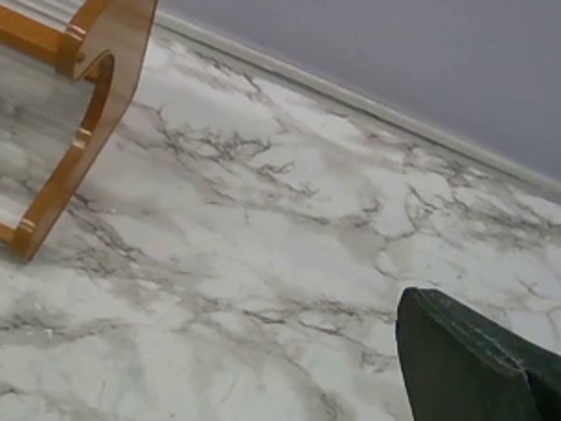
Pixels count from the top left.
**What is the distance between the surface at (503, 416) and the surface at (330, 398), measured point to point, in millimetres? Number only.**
404

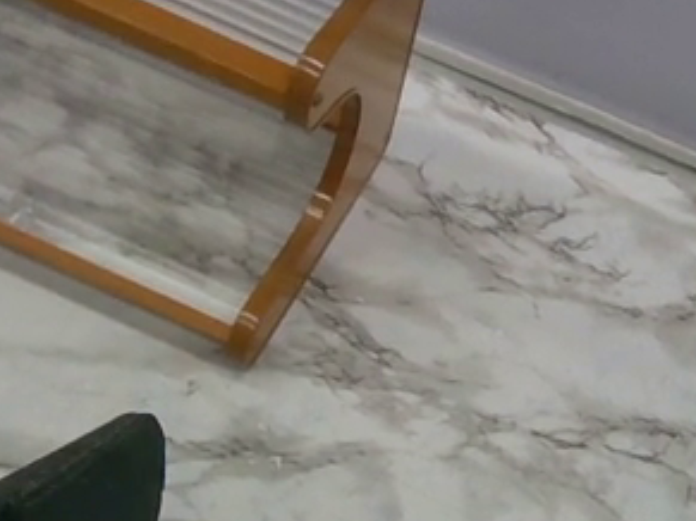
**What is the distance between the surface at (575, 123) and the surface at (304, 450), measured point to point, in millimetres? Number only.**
312

